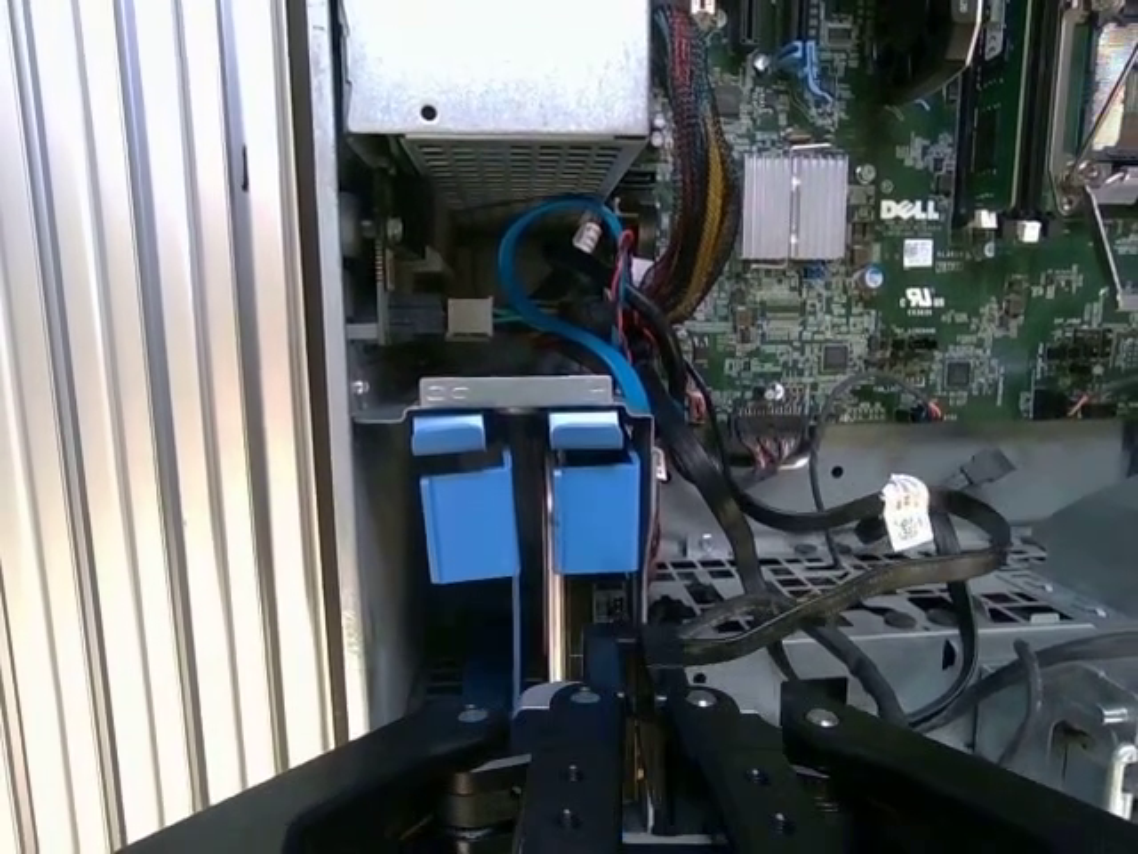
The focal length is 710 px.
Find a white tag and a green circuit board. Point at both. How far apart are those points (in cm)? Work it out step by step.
White tag: at (907, 497), depth ≈ 20.4 cm
Green circuit board: at (1001, 324), depth ≈ 30.8 cm
Gap in the image plane ≈ 11.4 cm
Depth gap = 30.8 - 20.4 = 10.4 cm
Distance = √(gap in the image plane² + depth gap²) = √(11.4² + 10.4²) = 15.4 cm
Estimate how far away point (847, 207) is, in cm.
29.4
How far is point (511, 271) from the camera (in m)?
0.22
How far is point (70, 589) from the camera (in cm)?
31.1
